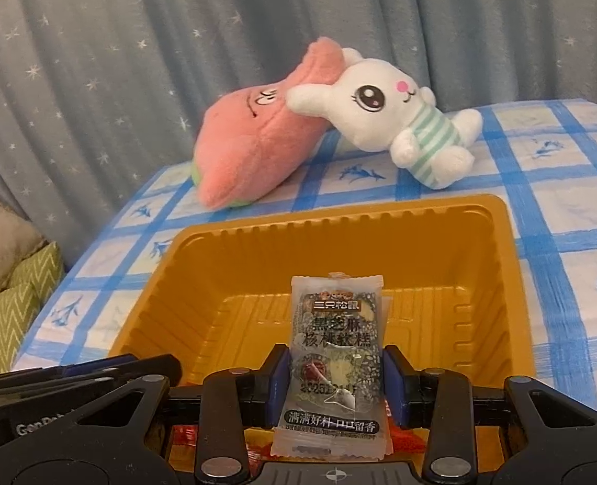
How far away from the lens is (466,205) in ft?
0.802

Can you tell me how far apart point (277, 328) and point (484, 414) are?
0.238 meters

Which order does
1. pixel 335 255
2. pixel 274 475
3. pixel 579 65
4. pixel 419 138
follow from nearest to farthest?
pixel 274 475 < pixel 335 255 < pixel 419 138 < pixel 579 65

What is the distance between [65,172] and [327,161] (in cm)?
68.8

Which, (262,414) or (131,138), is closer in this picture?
(262,414)

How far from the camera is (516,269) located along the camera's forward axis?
0.193 meters

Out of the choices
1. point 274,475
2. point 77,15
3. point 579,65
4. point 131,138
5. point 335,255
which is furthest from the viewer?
point 131,138

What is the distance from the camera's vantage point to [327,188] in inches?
18.15

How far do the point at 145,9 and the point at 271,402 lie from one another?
0.707 m

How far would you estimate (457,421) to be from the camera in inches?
2.64

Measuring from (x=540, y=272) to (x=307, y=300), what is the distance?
0.693 feet

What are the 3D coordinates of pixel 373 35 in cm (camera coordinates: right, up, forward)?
(10.2, 30.0, 50.1)

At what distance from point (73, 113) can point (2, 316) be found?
0.494 m

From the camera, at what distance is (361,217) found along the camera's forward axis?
0.275 m

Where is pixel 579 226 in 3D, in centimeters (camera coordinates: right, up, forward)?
(24.6, 1.7, 28.0)

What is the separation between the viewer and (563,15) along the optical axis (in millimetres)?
436

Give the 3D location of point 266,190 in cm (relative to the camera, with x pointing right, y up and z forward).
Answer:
(-3.9, 6.2, 46.4)

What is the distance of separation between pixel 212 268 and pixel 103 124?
0.606 m

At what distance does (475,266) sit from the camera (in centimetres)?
25.4

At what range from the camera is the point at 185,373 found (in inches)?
11.58

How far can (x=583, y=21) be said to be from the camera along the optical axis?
0.427 meters

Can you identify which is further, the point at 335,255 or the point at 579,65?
the point at 579,65

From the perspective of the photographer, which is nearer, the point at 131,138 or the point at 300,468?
the point at 300,468
